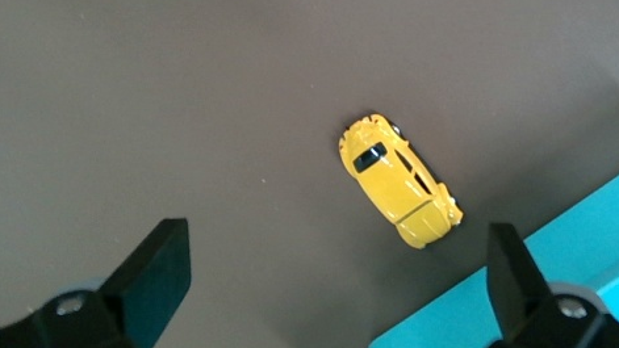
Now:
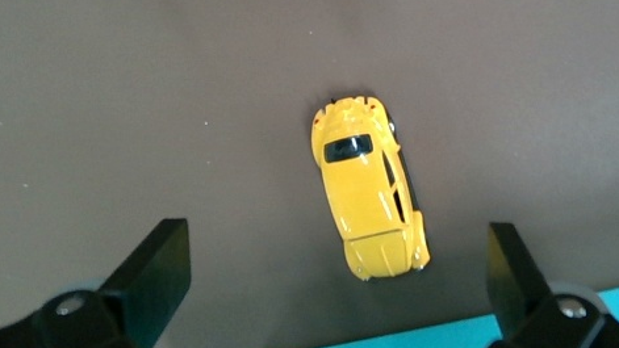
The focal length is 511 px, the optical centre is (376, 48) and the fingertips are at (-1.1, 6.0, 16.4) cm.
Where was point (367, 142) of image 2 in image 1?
[381, 147]
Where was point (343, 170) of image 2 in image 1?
[373, 174]
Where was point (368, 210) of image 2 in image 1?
[402, 196]
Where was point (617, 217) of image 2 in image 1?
[585, 130]
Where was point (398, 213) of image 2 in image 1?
[424, 189]
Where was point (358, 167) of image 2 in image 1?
[382, 167]
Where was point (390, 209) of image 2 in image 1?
[417, 189]
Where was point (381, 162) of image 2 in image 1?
[397, 158]
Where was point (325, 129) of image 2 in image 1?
[349, 150]
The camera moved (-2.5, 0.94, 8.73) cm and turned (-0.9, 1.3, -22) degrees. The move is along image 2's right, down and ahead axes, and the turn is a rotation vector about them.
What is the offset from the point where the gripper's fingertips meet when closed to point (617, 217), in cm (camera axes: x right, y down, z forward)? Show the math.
In image 1: (585, 130)
Lens distortion: small
With the camera's turn undone = (585, 130) rotated by (0.9, -1.3, 22) degrees = (527, 191)
Disparity in x = 527 − 617 = -90 px
Pixels from centre = 527 − 376 = 151 px
Depth = (focal length × move right − pixels from centre × move ahead) / disparity = (511 × (-2.5) − 151 × 8.73) / (-90) = (-1277.5 − 1318.23) / (-90) = -2595.73 / (-90) = 28.8 cm
Right of the camera ≈ 13.8 cm
Down from the camera ≈ 9.7 cm
Offset = (right, down, depth) − fingertips = (13.8, 9.7, 28.8) − (-1.1, 6.0, 16.4) = (14.9, 3.7, 12.4) cm
Between the fingers? no
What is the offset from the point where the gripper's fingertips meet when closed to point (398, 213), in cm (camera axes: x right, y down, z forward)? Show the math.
In image 1: (424, 189)
Lens distortion: small
With the camera's turn undone = (424, 189) rotated by (0.9, -1.3, 22) degrees = (358, 186)
Disparity in x = 358 − 398 = -40 px
Pixels from centre = 358 − 376 = -18 px
Depth = (focal length × move right − pixels from centre × move ahead) / disparity = (511 × (-2.5) − (-18) × 8.73) / (-40) = (-1277.5 − (-157.14)) / (-40) = -1120.36 / (-40) = 28.0 cm
Right of the camera = (x − centre x) × depth / focal length = (398 − 376) × 28.0 / 511 = 1.2 cm
Down from the camera = (y − centre y) × depth / focal length = (213 − 48) × 28.0 / 511 = 9.0 cm
Offset = (right, down, depth) − fingertips = (1.2, 9.0, 28.0) − (-1.1, 6.0, 16.4) = (2.3, 3.0, 11.6) cm
Between the fingers? no
